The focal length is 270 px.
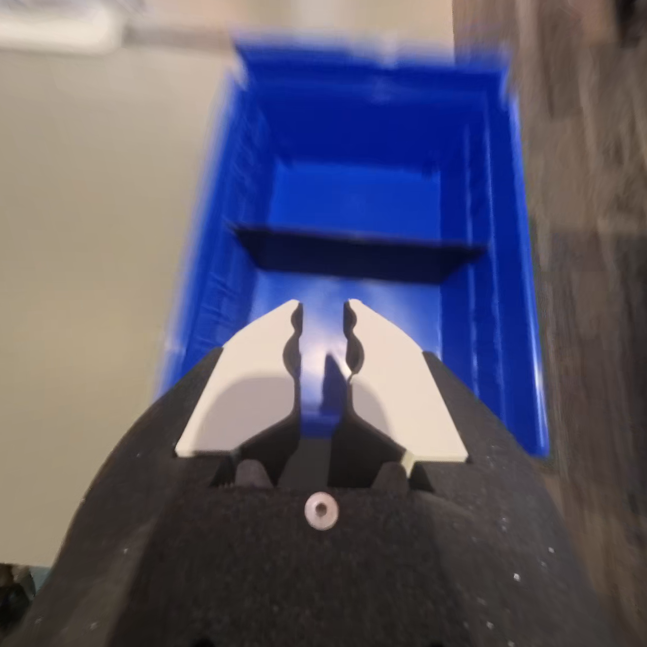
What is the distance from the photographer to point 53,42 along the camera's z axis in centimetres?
35.8

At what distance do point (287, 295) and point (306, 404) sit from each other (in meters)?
0.108

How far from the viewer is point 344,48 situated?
21.0 centimetres

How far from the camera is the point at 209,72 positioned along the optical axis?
1.145ft

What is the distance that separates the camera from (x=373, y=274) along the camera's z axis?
10.51 inches

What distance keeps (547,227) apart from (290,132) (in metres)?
1.295

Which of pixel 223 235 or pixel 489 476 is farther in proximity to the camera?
pixel 223 235

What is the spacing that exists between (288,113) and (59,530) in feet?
1.375

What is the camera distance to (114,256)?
28.8 centimetres

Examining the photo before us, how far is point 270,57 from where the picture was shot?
0.714ft

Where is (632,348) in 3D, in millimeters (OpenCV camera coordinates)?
(1141, 94, 1002)

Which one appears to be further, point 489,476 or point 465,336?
point 465,336

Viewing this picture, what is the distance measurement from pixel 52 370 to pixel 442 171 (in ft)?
1.469

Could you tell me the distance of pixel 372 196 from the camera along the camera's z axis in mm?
301

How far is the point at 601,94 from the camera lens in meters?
1.282

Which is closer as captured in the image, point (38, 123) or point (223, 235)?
point (223, 235)

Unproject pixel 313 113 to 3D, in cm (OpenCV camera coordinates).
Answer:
(-1.0, -19.9, 25.8)
